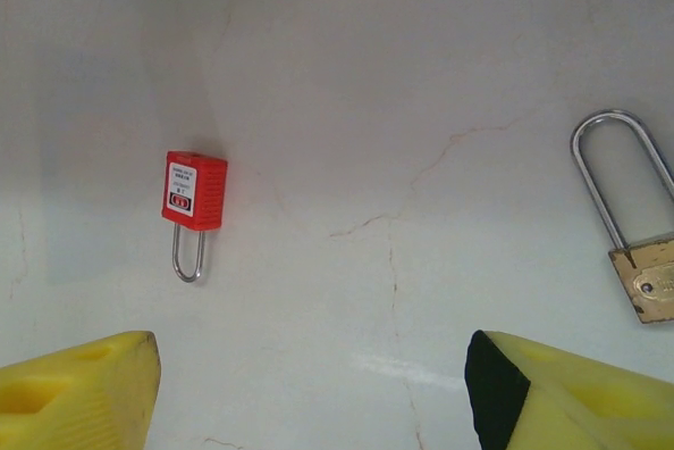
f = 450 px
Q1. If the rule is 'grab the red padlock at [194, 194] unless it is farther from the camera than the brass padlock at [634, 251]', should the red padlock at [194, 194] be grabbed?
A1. no

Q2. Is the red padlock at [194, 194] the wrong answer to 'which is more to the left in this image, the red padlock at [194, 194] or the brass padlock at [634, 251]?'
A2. no

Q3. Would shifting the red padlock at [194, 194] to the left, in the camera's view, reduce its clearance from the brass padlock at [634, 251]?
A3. no

